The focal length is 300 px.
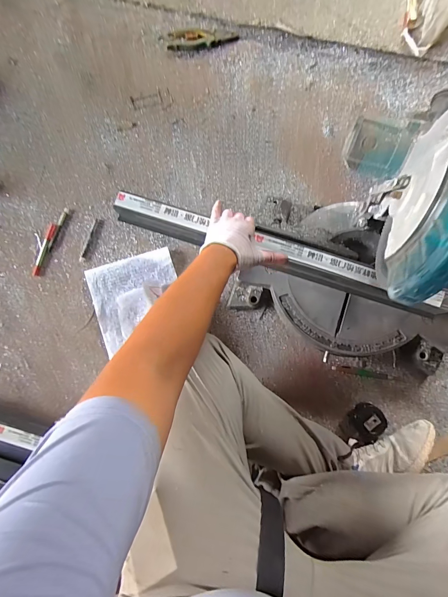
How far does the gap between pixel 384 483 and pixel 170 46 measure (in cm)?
114.3

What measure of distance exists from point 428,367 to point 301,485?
0.367m

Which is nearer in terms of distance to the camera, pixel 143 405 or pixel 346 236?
pixel 143 405

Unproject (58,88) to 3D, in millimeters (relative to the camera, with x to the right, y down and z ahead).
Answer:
(-465, -592, 859)

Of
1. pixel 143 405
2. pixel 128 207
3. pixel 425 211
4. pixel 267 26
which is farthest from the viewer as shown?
pixel 267 26

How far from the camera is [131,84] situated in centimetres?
84.1

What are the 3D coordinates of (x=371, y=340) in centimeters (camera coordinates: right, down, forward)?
(30.5, 8.7, 62.9)

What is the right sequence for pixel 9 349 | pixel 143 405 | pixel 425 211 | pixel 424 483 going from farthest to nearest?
pixel 9 349, pixel 424 483, pixel 425 211, pixel 143 405

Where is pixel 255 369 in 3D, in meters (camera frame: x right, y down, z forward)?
(0.074, 0.165, 0.704)

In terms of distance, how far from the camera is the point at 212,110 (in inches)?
32.23

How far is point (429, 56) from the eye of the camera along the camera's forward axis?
79.9cm

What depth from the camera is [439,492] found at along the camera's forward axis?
1.558 feet

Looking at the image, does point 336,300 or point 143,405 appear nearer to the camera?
point 143,405

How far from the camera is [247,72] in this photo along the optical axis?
82.3 centimetres

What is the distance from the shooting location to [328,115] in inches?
31.39

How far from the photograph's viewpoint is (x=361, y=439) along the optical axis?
0.650m

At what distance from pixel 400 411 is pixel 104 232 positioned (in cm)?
82.2

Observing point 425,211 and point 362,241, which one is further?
point 362,241

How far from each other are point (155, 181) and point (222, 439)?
64.4cm

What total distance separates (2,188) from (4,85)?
31.7 cm

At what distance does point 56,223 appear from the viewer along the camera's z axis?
2.586ft

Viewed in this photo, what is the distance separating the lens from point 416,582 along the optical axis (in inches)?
15.29

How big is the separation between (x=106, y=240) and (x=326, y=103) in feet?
2.215
